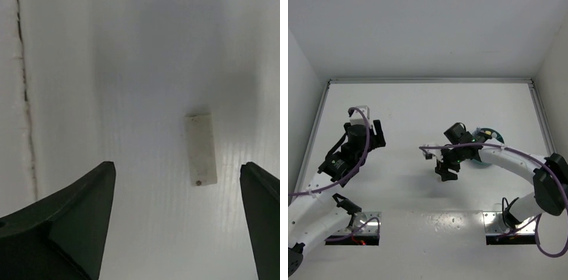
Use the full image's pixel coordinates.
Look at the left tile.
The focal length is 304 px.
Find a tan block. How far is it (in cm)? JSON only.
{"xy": [201, 149], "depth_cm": 22.4}
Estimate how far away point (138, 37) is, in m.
0.22
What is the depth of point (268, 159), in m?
0.23
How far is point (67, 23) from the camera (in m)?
0.23
